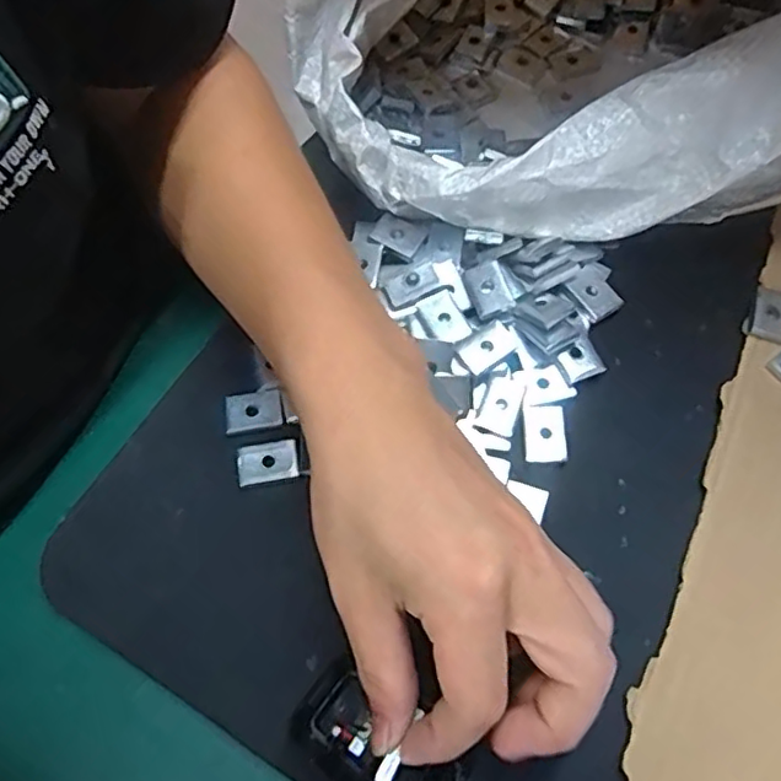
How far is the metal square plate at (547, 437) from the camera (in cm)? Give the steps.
Opposite edges: (544, 405), (544, 463)
Physical span ≈ 2.8 cm
Apparent span = 463 − 405 = 58 px
Focal length ≈ 710 px
Distance = focal length × physical span / apparent span = 710 × 2.8 / 58 = 34.3 cm
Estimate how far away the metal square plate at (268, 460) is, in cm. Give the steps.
Opposite edges: (236, 468), (298, 457)
Physical span ≈ 3.0 cm
Apparent span = √((298 − 236)² + (468 − 457)²) = 63 px
Distance = focal length × physical span / apparent span = 710 × 3.0 / 63 = 33.8 cm
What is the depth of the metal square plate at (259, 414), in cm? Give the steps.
Opposite edges: (225, 416), (283, 406)
Physical span ≈ 2.8 cm
Apparent span = √((283 − 225)² + (416 − 406)²) = 59 px
Distance = focal length × physical span / apparent span = 710 × 2.8 / 59 = 33.7 cm
